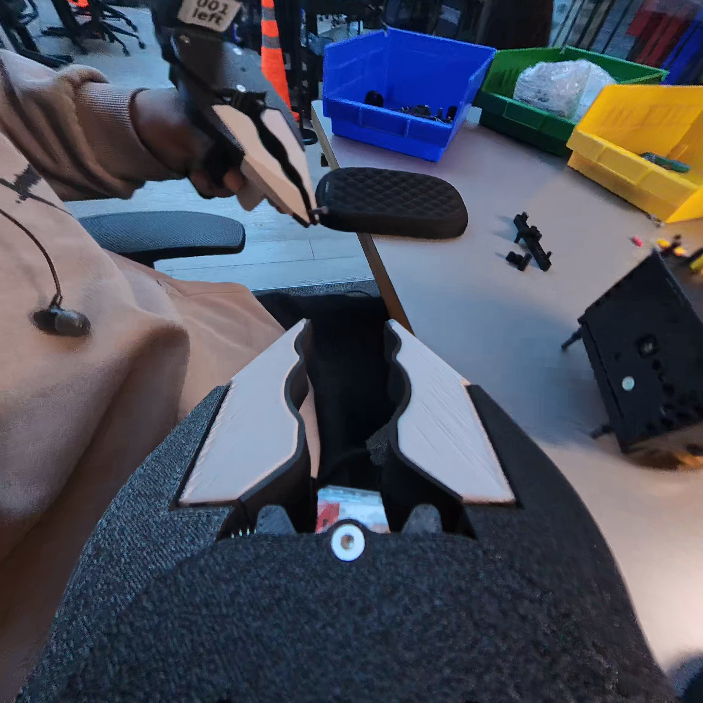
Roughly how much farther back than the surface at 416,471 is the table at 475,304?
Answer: My estimate is 21.2 cm.
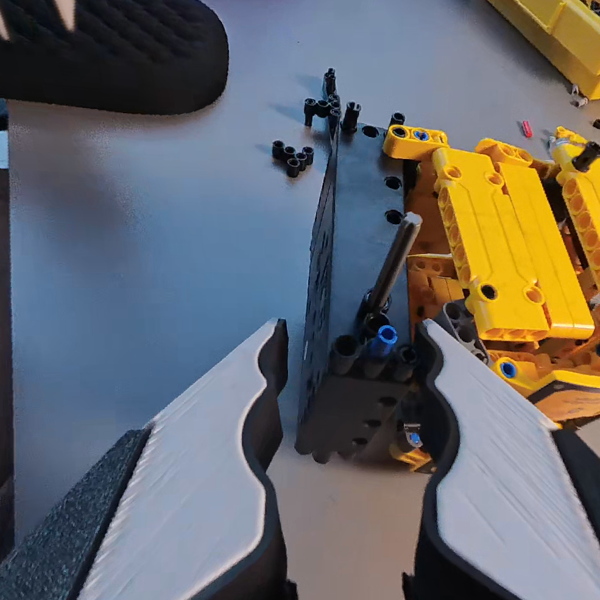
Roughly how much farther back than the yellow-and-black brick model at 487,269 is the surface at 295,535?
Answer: My estimate is 3.7 cm.
